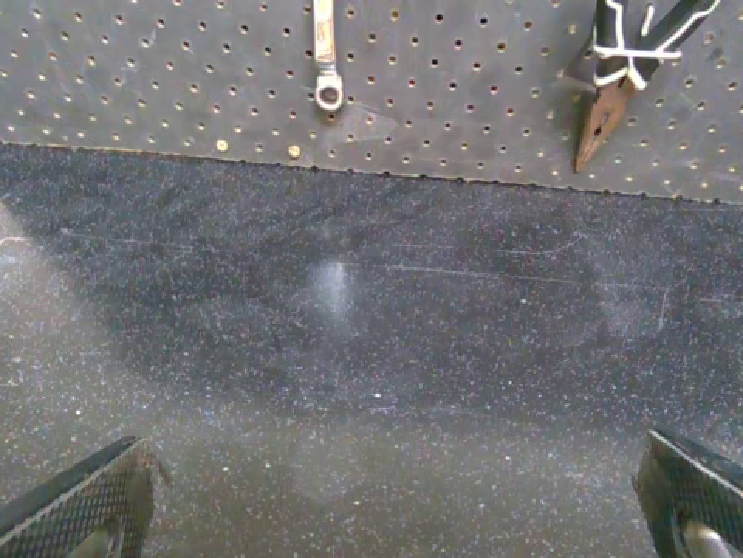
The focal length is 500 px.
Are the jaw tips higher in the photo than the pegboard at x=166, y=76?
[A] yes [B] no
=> [B]
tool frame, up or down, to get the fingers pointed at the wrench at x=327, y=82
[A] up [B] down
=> [A]
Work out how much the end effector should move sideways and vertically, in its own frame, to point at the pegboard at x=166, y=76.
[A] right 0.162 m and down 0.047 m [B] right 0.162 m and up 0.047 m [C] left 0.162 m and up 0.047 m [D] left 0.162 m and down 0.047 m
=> [C]
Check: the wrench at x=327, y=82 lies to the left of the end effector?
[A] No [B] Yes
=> [B]
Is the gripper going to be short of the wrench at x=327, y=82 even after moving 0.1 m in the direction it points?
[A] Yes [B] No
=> [A]
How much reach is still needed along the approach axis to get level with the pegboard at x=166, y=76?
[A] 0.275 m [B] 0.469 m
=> [A]
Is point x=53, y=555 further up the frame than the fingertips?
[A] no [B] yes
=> [A]
